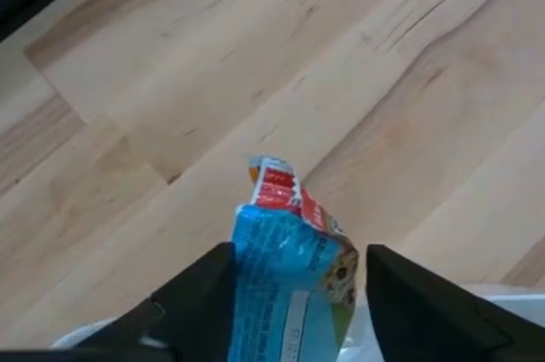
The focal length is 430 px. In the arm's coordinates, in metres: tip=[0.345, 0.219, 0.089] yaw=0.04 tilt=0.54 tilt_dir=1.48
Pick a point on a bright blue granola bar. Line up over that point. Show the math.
Bright blue granola bar: at (285, 291)
Going straight down, the gripper lands at: (301, 261)
Offset right in the image ≈ -0.004 m
Offset up in the image ≈ -0.008 m
Image right, in the arm's axes = (cos(yaw), sin(yaw)) = (cos(0.04), sin(0.04)) = (0.999, 0.040)
Image up, in the arm's axes = (-sin(yaw), cos(yaw)) = (-0.040, 0.999)
Move = offset right * image right + offset up * image up = -0.004 * (0.999, 0.040) + (-0.008) * (-0.040, 0.999) = (-0.004, -0.008) m
New position = tip + move = (0.345, 0.219) + (-0.004, -0.008) = (0.341, 0.211) m
Length of the move = sqrt((-0.004)^2 + (-0.008)^2) = 0.009 m
Already lined up (within 0.02 m)? 0.009 < 0.02, so yes
